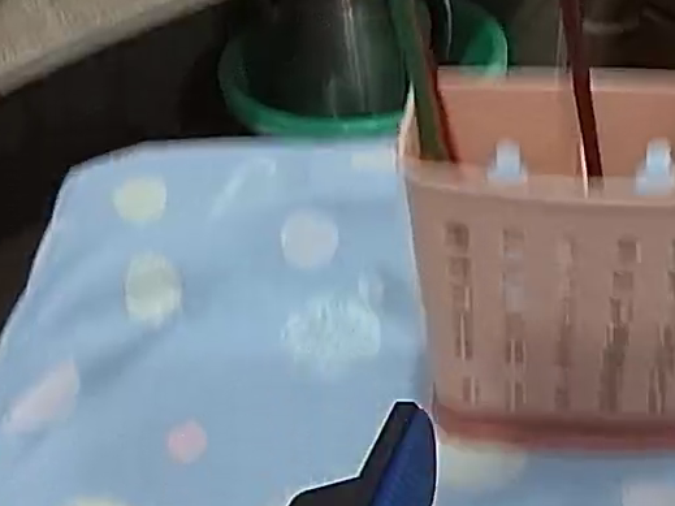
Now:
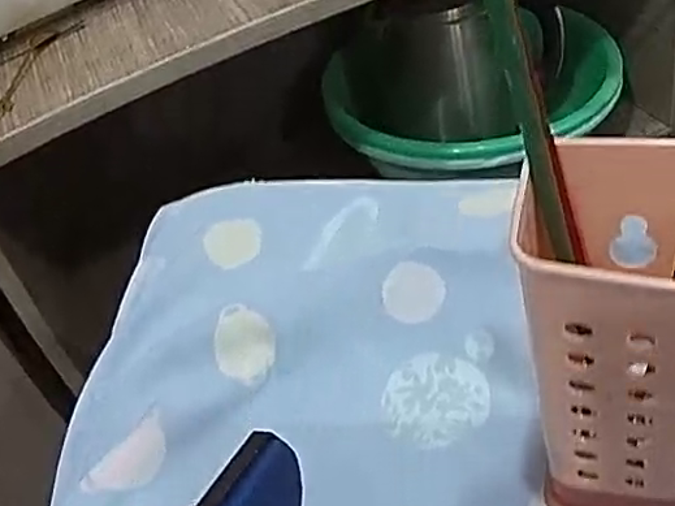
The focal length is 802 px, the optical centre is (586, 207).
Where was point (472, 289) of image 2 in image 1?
[364, 234]
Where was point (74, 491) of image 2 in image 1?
out of view
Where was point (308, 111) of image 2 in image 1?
[206, 94]
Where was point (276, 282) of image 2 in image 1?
[182, 233]
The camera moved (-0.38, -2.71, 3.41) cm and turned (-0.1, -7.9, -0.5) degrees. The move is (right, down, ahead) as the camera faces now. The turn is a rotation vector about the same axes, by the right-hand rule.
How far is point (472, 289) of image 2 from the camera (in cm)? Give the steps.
Same point in image 1: (364, 234)
Lens distortion: small
Without the rotation = (364, 234) rotated by (0.1, 7.9, 0.5) degrees = (479, 230)
Disparity in y = 230 - 289 = -59 px
Pixels from centre = 230 - 207 = 23 px
Depth = (focal length * move down - pixels from centre * move ahead) / disparity = (802 * (-2.71) - 23 * 3.41) / (-59) = (-2173.42 - 78.43) / (-59) = -2251.85 / (-59) = 38.2 cm
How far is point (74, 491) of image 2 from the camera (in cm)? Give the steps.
Same point in image 1: out of view, so can't triangulate
Depth by eye ≈ 30.1 cm
